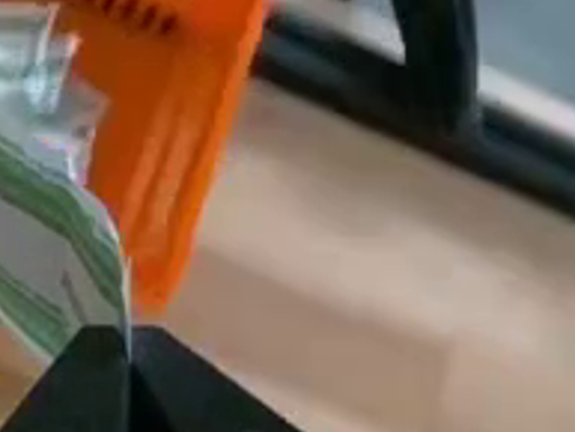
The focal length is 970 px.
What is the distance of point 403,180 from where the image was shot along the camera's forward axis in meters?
0.358

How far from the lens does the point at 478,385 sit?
1.162 feet

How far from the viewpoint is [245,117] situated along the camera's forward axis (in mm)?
339

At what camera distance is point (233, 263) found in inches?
12.82

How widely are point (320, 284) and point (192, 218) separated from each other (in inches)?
3.41

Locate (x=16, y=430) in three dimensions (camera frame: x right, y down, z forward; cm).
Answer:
(-2.2, 1.7, 7.5)

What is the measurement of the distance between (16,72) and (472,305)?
0.178 metres

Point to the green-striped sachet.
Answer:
(78, 317)

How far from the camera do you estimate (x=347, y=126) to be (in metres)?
0.354

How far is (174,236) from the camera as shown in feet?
0.854

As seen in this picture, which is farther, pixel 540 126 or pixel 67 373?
pixel 540 126

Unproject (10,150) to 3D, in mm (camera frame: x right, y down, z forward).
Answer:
(-35, -8, 118)

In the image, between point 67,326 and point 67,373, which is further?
point 67,326

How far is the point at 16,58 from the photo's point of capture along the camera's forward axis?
0.278 metres

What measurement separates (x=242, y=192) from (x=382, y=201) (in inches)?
2.01

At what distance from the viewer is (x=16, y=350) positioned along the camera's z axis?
29.0 cm

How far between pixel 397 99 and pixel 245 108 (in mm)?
50

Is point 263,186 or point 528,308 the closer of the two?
point 263,186
